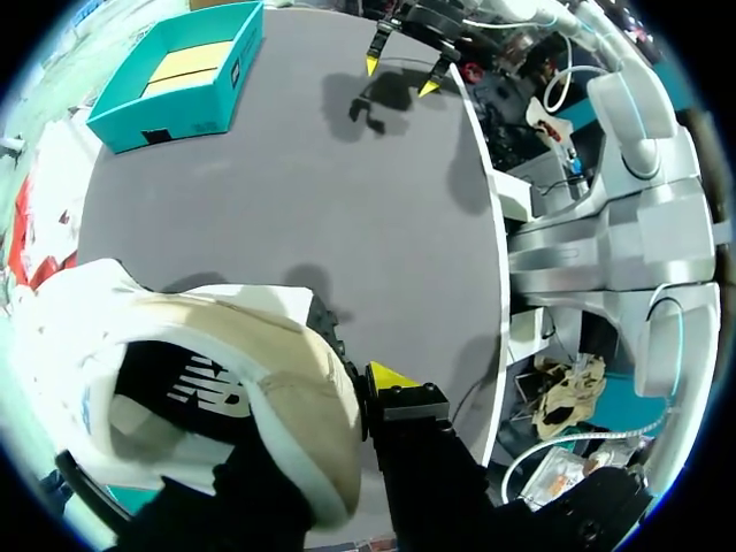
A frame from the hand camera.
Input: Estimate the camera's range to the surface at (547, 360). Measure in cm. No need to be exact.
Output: 143 cm
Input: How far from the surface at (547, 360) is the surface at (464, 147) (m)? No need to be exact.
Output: 1.83 m
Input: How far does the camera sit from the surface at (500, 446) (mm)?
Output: 1431 mm
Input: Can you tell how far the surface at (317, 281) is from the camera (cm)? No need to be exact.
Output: 40 cm
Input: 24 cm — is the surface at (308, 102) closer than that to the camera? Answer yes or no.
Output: no
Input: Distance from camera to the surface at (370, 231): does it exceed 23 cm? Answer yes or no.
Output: yes
